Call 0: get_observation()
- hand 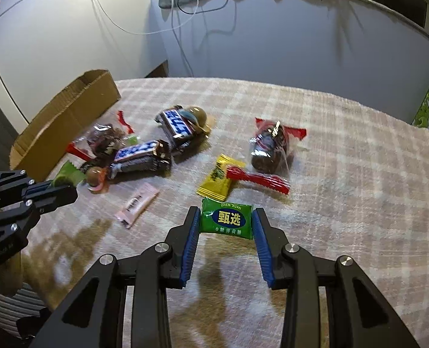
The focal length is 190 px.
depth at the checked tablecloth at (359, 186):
14.2 cm
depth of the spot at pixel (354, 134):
17.7 cm
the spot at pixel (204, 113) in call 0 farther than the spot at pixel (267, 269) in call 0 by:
12.4 cm
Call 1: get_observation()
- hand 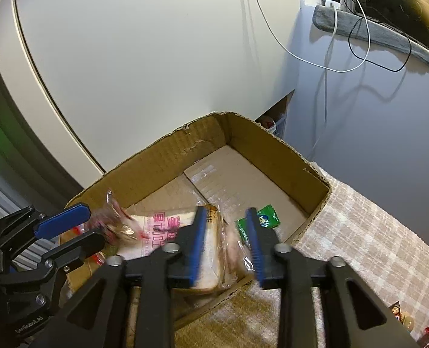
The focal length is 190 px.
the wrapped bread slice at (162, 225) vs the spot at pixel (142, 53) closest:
The wrapped bread slice at (162, 225)
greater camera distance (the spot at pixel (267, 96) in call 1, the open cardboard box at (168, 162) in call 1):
The spot at pixel (267, 96) in call 1
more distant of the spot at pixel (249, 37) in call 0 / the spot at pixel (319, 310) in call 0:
The spot at pixel (249, 37) in call 0
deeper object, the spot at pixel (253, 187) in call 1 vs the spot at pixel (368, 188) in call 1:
The spot at pixel (368, 188) in call 1
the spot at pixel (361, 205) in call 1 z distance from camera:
18.2 cm
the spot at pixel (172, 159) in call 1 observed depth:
23.4 cm
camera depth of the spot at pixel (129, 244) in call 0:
14.8 cm
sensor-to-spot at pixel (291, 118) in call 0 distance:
20.4 cm
